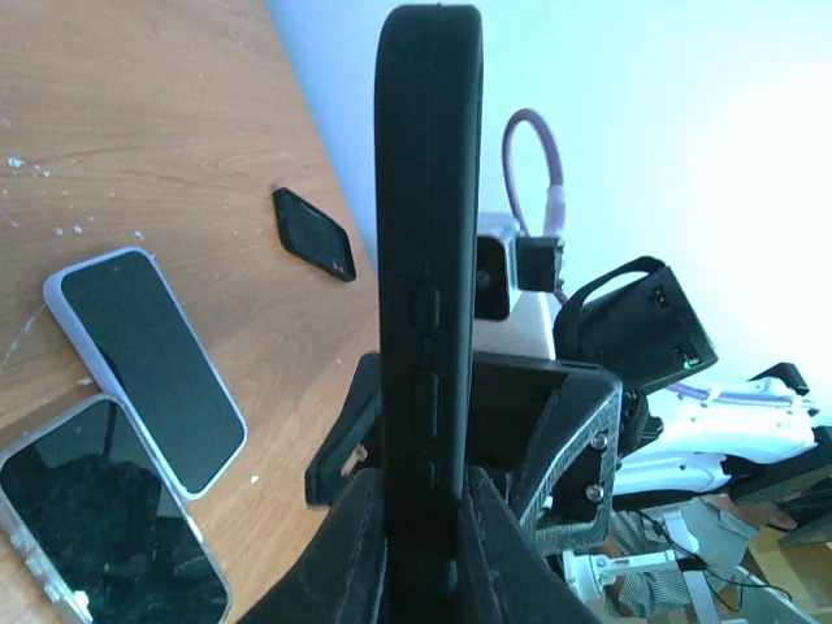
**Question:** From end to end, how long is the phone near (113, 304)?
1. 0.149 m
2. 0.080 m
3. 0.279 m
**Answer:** 1

